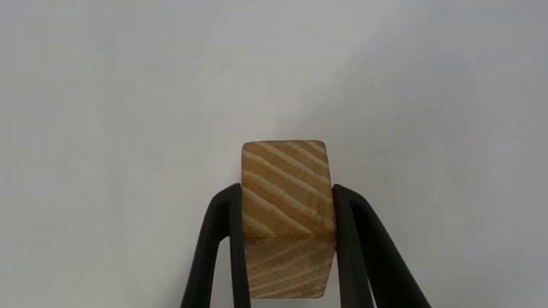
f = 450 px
What's the actual width across the wedge at pixel <286, 217>? Reply in plain English. -> The width of the wedge at pixel <286, 217> is 2.4 cm.
Estimate depth: the wedge at pixel <286, 217>. Reply in plain English. -> In this image, the depth of the wedge at pixel <286, 217> is roughly 11.9 cm.
What is the length of the wedge at pixel <286, 217> at its widest or tallest, whichever is longer? Reply in plain English. -> At its longest, the wedge at pixel <286, 217> measures roughly 4.8 cm.
